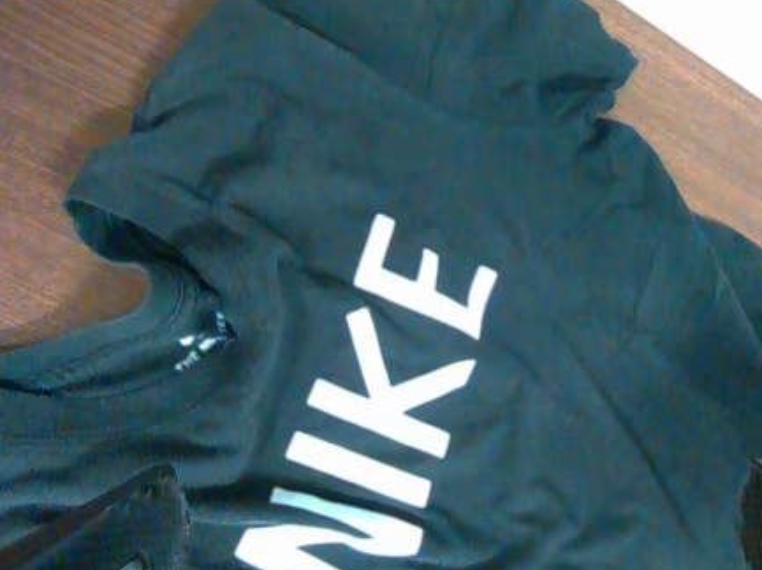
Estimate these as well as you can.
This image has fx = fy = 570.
Q: Tell me whether the jaws would still fall short of the fabric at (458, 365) once pushed 100 millimetres along their axis. Answer yes or no.
A: yes
Q: Which side of the fingers is the fabric on, and how far over?
A: 5 millimetres left
